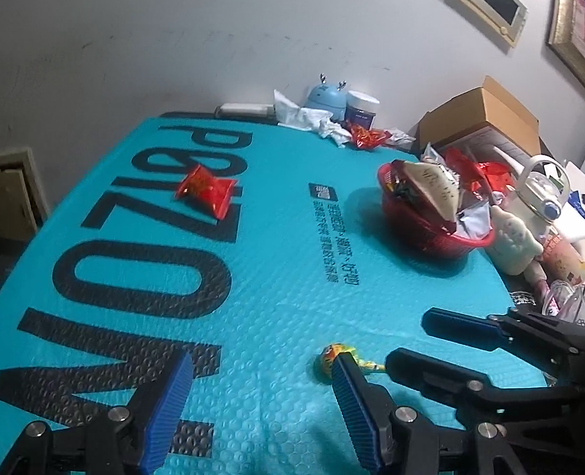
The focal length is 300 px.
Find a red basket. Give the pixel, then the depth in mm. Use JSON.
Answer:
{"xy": [428, 238], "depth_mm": 318}

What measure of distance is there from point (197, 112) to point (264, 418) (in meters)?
0.626

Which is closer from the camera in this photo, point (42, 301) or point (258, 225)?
point (42, 301)

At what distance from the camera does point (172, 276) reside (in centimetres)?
24.3

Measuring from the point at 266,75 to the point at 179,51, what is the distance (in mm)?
201

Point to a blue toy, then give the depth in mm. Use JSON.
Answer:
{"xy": [325, 97], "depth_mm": 570}

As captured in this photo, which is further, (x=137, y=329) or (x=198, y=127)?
(x=198, y=127)

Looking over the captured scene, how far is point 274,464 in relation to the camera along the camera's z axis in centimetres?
14.5

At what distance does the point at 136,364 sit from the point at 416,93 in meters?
0.768

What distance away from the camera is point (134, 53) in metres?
0.506

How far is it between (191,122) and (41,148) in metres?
0.511

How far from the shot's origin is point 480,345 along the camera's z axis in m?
0.149

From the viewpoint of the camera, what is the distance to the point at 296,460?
15.0 centimetres

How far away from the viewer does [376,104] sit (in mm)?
595

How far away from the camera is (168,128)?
1.618 feet

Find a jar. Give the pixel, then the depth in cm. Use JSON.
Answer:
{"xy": [361, 108], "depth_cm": 59.6}

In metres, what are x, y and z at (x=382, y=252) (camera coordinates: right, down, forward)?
(0.106, 0.016, 0.336)

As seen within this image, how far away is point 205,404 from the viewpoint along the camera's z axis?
6.56 inches

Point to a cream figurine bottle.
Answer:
[520,238]

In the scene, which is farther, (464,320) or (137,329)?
(137,329)

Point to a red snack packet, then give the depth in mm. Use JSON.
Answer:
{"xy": [207, 190], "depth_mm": 313}

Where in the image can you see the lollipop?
(331, 360)

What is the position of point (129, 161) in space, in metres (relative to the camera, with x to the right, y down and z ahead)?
(-0.233, -0.120, 0.379)
